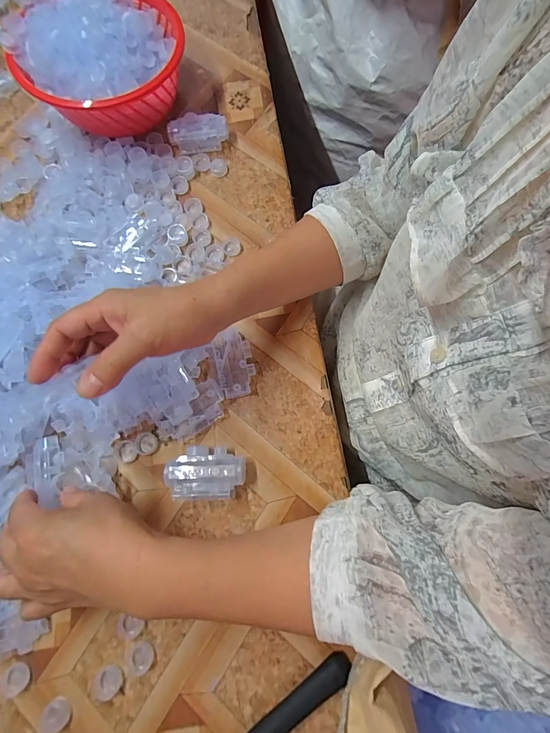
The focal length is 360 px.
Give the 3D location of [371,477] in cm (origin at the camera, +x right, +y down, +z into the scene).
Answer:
(10.8, 11.8, 41.6)

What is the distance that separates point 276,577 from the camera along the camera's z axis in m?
0.258

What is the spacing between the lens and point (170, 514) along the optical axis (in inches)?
14.09

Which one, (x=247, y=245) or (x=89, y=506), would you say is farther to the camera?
(x=247, y=245)

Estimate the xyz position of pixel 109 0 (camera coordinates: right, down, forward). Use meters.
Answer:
(-0.186, -0.412, 0.356)

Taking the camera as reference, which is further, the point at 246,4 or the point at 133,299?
the point at 246,4

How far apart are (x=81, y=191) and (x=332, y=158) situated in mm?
510

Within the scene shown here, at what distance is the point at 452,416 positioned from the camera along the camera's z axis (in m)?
0.203

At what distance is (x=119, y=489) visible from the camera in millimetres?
362

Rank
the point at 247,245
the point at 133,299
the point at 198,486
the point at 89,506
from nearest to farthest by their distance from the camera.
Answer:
the point at 133,299, the point at 89,506, the point at 198,486, the point at 247,245

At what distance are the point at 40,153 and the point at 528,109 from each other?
0.507 meters

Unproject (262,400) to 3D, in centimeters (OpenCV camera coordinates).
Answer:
(-1.2, 2.9, 36.8)

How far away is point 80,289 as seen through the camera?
36.0 centimetres

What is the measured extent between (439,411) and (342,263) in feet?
0.533

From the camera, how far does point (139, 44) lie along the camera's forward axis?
36.0 centimetres

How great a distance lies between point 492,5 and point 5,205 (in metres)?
0.511

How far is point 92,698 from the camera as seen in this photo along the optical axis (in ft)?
1.107

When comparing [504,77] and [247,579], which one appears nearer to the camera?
[504,77]

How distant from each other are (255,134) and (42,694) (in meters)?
0.588

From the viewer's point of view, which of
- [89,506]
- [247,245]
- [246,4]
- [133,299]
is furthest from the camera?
[246,4]

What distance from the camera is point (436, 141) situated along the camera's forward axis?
21.6 cm

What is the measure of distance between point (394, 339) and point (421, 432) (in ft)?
0.261

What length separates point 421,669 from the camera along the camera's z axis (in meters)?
0.227
